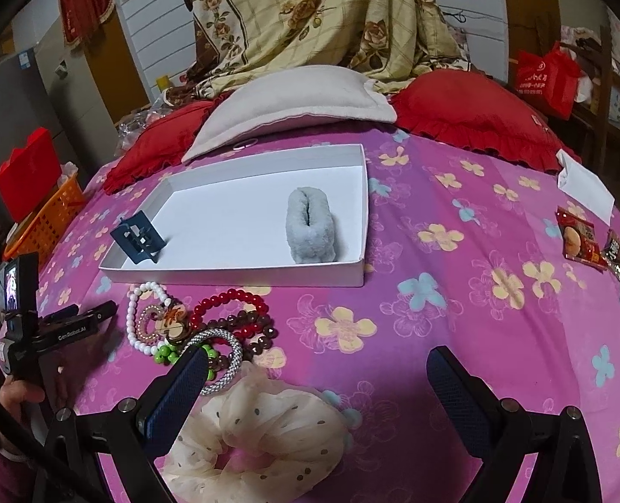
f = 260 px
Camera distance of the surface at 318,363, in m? The depth is 0.179 metres.
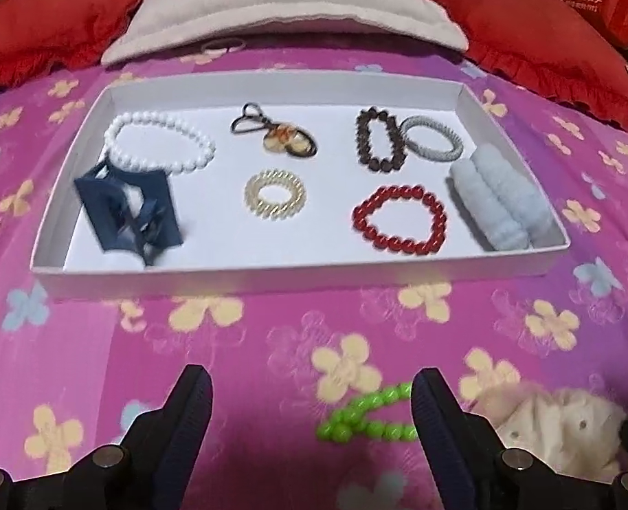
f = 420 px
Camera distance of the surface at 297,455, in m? The depth is 0.188 metres.
